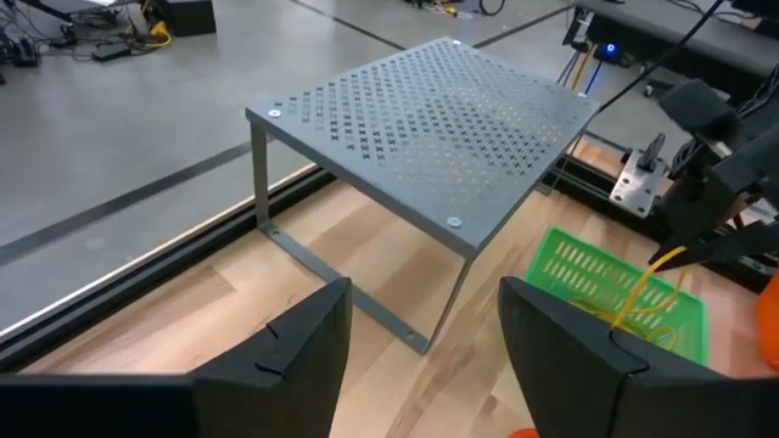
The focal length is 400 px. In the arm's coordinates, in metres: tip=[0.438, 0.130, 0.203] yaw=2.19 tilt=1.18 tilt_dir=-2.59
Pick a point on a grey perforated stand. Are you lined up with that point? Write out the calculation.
Grey perforated stand: pixel (450, 122)
Spot straight below the gripper: below the picture
Gap right in the picture ≈ 0.053 m
Gap up in the picture ≈ 0.247 m
Picture right, in the arm's axes = (cos(yaw), sin(yaw)) = (cos(2.19), sin(2.19)) = (-0.580, 0.814)
Picture up, in the arm's axes = (-sin(yaw), cos(yaw)) = (-0.814, -0.580)
Move = gap right · picture right + gap up · picture up = 0.053 · (-0.580, 0.814) + 0.247 · (-0.814, -0.580) = (-0.232, -0.100) m
Goal = tip + move = (0.438, 0.130) + (-0.232, -0.100) = (0.206, 0.030) m
Length of the move = √((-0.232)² + (-0.100)²) = 0.253 m
Lined up (within 0.02 m)? 0.253 ≥ 0.02, so no
